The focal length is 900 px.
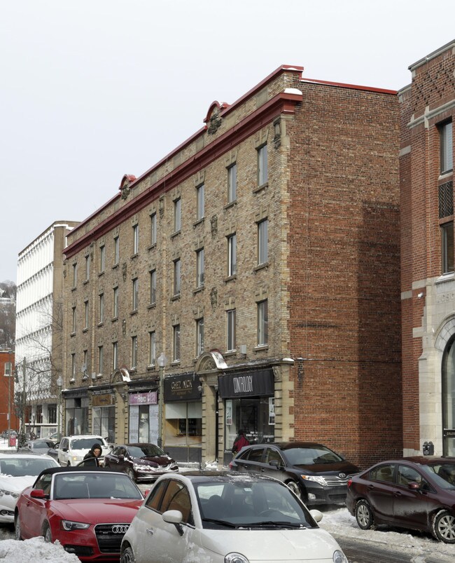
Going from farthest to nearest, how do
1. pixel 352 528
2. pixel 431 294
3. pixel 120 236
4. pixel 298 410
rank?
pixel 120 236 > pixel 298 410 > pixel 431 294 > pixel 352 528

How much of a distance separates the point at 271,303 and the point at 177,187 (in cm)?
1255

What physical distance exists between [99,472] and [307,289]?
19.0 m

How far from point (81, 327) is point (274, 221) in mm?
29054

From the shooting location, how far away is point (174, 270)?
44.3 m

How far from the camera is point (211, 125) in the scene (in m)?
39.3

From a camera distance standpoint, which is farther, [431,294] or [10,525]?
[431,294]

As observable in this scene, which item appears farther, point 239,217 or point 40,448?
point 40,448

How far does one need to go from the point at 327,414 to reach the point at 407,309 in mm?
6776

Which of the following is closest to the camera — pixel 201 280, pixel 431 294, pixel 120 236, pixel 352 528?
pixel 352 528

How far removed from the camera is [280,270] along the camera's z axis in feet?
107

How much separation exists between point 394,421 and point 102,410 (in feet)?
83.6

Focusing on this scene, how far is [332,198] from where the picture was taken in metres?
33.7

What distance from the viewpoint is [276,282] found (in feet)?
108

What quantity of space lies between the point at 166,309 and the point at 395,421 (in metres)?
14.7

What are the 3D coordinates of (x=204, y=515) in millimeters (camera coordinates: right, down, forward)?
(-241, 2477, 9547)

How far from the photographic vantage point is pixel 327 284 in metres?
33.4

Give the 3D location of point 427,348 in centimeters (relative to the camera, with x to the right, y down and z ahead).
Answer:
(580, 195, 2614)

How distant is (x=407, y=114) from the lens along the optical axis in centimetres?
2795

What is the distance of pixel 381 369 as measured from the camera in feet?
112

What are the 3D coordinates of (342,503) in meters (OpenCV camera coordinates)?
(2.77, 5.34, 21.70)

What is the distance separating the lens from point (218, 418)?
38.6 m

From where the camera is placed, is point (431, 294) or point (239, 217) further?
point (239, 217)
